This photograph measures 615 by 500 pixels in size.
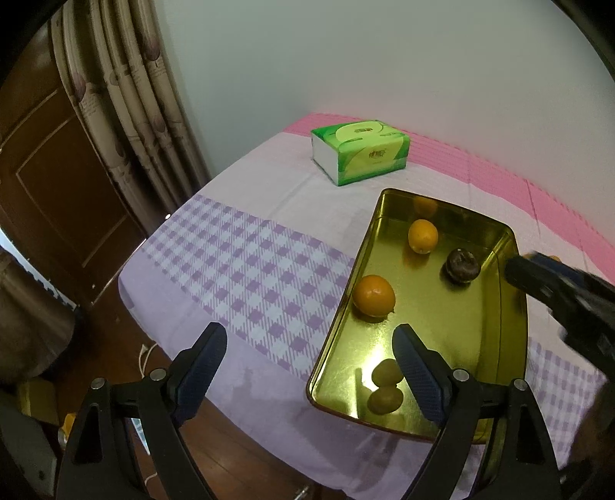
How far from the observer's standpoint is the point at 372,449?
15.8 cm

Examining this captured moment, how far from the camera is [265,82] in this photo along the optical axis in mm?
573

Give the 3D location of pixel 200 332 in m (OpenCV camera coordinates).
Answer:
(-0.122, 0.082, 0.243)

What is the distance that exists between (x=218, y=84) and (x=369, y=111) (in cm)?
58.4

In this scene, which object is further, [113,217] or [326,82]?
[113,217]

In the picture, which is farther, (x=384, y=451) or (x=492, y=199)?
(x=492, y=199)

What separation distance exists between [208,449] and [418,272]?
2.854 feet

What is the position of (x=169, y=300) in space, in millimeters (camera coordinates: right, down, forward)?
(-181, 52, 272)

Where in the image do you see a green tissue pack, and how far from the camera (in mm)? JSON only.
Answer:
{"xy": [361, 150], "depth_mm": 329}

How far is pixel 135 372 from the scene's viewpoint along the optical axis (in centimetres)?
71.8

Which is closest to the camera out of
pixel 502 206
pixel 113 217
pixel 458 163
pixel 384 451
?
pixel 384 451

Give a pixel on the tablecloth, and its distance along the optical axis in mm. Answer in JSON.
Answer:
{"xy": [238, 269], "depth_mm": 288}

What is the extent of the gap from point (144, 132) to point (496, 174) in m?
1.29

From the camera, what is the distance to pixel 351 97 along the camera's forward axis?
494 millimetres

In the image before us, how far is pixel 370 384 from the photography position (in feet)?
0.64

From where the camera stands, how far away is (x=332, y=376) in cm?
20.5

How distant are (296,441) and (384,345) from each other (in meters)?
0.13

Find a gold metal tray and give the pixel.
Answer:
(507,331)

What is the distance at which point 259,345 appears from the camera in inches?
9.06

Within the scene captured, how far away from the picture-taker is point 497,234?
241 millimetres

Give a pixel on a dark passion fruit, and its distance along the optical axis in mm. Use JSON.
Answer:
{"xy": [462, 265], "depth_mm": 233}
